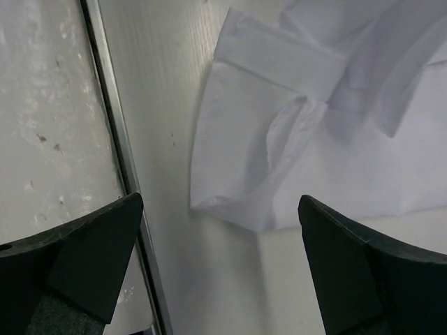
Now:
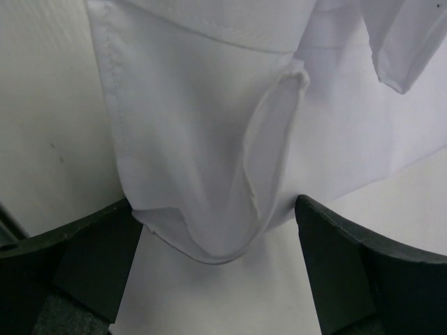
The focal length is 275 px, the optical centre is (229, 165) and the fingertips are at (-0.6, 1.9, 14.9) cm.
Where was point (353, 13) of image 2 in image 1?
[375, 92]
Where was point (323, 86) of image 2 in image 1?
[348, 134]
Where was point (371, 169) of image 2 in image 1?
[380, 205]
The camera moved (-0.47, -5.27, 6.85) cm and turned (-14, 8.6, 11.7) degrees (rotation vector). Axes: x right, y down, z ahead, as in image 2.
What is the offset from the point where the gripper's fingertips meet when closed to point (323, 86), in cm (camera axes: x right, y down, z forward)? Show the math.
Match in image 1: (348, 134)
Lens distortion: small
Corrected for the turn = (348, 134) rotated by (14, -8.6, -11.7) degrees = (292, 46)
Parallax in y = 46 - 86 = -40 px
Pixels from centre = 46 - 165 = -119 px
Depth = (focal length * move down - pixels from centre * move ahead) / parallax = (275 * (-5.27) - (-119) * 6.85) / (-40) = (-1449.25 - (-815.15)) / (-40) = -634.1 / (-40) = 15.9 cm
Right of the camera = (x - centre x) * depth / focal length = (323 - 229) * 15.9 / 275 = 5.4 cm
Down from the camera = (y - centre y) * depth / focal length = (86 - 165) * 15.9 / 275 = -4.6 cm
Offset = (right, down, depth) - fingertips = (5.4, -4.6, 15.9) - (-0.6, 1.9, 14.9) = (6.0, -6.5, 1.0) cm
Between the fingers? no
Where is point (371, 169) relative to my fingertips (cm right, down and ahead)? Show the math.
Match in image 1: (380, 205)
Lens distortion: small
Corrected for the turn = (380, 205) rotated by (14, -8.6, -11.7) degrees = (329, 112)
Parallax in y = 112 - 169 = -57 px
Pixels from centre = 112 - 165 = -53 px
Depth = (focal length * move down - pixels from centre * move ahead) / parallax = (275 * (-5.27) - (-53) * 6.85) / (-57) = (-1449.25 - (-363.05)) / (-57) = -1086.2 / (-57) = 19.1 cm
Right of the camera = (x - centre x) * depth / focal length = (371 - 229) * 19.1 / 275 = 9.9 cm
Down from the camera = (y - centre y) * depth / focal length = (169 - 165) * 19.1 / 275 = 0.3 cm
Offset = (right, down, depth) - fingertips = (9.9, 0.3, 19.1) - (-0.6, 1.9, 14.9) = (10.5, -1.6, 4.2) cm
Between the fingers? no
